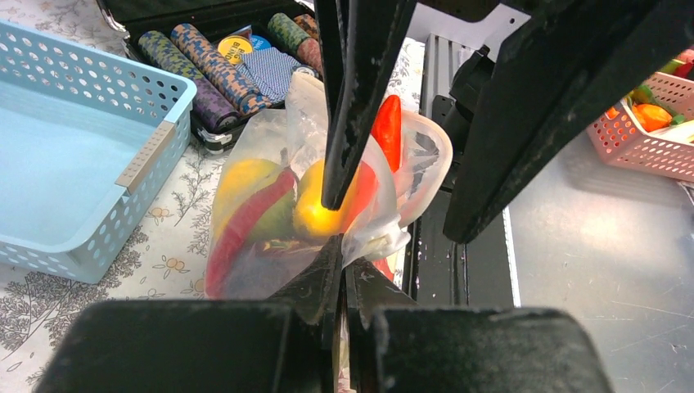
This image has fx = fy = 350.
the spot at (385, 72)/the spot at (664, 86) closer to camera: the spot at (385, 72)
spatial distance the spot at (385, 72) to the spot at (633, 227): 63.4cm
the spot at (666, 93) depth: 66.5cm
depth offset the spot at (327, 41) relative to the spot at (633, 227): -42.6cm
